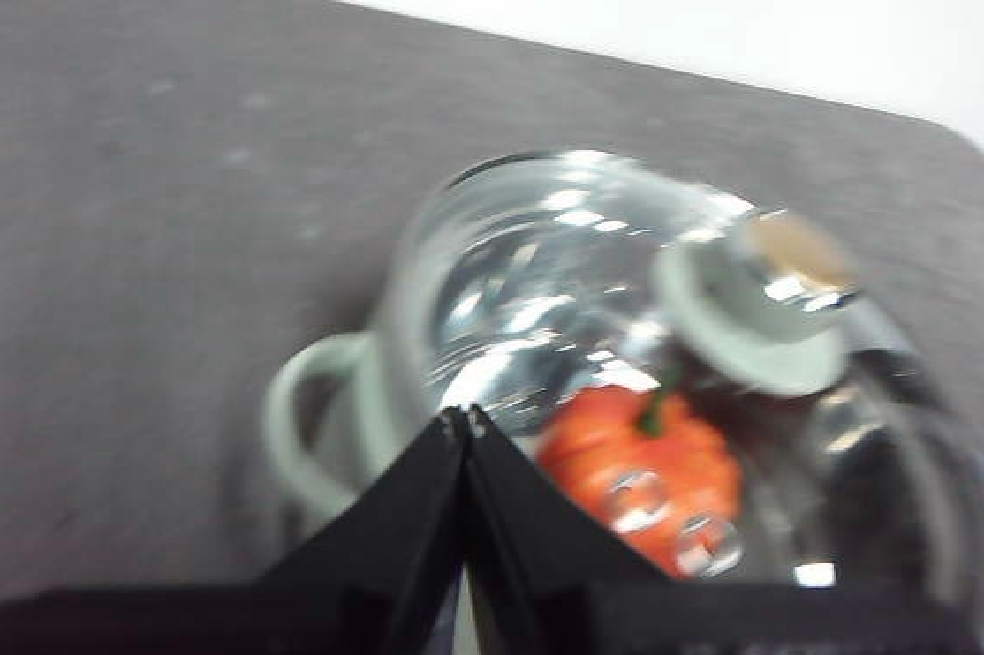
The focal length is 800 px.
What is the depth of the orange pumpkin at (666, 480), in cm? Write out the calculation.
Actual size ~ 7.5 cm
Opposite edges: (565, 404), (730, 528)
Size in pixels = sqrt((730 - 565)**2 + (528 - 404)**2) = 206 px
Distance = focal length * actual size / size in pixels = 800 * 7.5 / 206 = 29.1 cm
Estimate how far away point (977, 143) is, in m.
1.105
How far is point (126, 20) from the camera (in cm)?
61.7
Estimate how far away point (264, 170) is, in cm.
53.5
